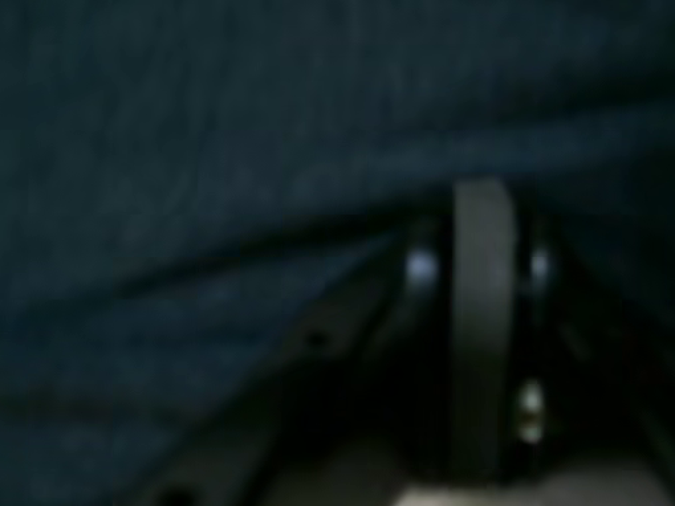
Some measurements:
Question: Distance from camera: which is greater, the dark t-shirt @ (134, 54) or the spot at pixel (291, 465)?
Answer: dark t-shirt @ (134, 54)

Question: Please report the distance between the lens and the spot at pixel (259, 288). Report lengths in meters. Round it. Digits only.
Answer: 0.13

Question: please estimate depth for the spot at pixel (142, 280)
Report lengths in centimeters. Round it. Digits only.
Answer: 13

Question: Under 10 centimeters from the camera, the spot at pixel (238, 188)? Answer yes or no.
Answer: No.

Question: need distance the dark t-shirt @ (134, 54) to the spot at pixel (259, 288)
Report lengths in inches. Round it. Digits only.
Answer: 2

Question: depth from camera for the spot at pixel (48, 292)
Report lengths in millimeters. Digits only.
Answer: 132

